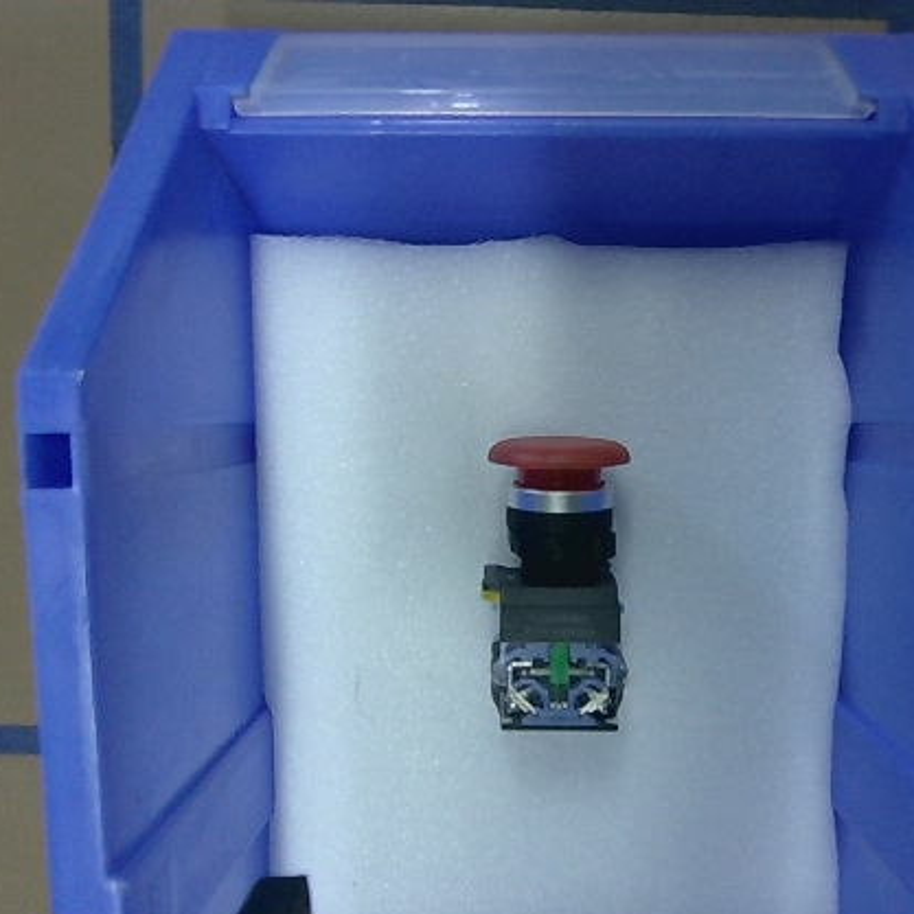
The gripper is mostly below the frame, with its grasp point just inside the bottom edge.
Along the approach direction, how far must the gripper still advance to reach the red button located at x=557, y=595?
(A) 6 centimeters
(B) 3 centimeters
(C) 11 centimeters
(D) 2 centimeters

(C) 11 centimeters

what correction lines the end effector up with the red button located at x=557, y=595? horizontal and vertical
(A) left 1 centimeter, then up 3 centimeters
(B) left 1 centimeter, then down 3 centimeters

(A) left 1 centimeter, then up 3 centimeters

